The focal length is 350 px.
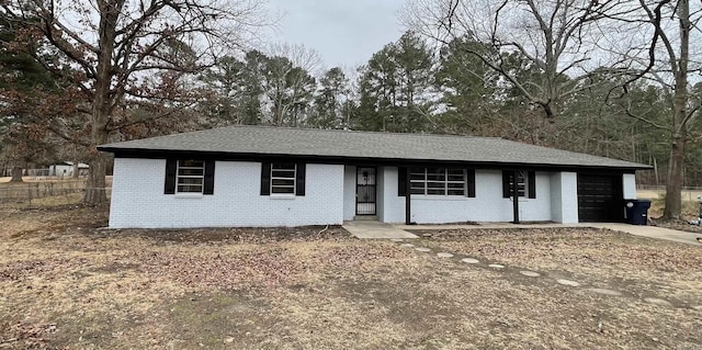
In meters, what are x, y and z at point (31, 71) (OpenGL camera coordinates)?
(-17.47, 5.63, -19.05)

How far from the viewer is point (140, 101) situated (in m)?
16.3

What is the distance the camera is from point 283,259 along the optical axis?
654 centimetres

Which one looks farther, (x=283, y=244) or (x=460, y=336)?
(x=283, y=244)

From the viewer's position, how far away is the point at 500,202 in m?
12.7

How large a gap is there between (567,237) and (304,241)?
7.22 metres

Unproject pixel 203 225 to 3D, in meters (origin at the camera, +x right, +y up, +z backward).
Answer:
(-4.31, -1.47, -10.19)

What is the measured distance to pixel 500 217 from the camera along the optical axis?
12.6 m

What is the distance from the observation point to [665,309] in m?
4.19

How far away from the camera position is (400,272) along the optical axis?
5727 mm

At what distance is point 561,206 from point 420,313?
11024 millimetres

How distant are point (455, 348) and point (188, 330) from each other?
2.56 meters

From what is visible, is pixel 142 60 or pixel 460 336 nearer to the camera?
pixel 460 336

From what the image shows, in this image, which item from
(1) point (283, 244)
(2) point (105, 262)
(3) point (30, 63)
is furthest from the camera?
(3) point (30, 63)

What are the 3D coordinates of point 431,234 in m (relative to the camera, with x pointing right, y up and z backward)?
(2.29, -1.68, -9.89)

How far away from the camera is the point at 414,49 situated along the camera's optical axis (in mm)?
28344

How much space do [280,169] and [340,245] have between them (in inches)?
157

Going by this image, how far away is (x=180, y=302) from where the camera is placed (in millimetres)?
4211

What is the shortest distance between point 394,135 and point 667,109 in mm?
26022

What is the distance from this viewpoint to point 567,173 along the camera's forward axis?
41.7 ft

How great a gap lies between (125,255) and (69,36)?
12.2 meters

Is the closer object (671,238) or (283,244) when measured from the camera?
(283,244)

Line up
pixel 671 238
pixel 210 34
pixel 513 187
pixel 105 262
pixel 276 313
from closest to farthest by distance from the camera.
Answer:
pixel 276 313
pixel 105 262
pixel 671 238
pixel 513 187
pixel 210 34
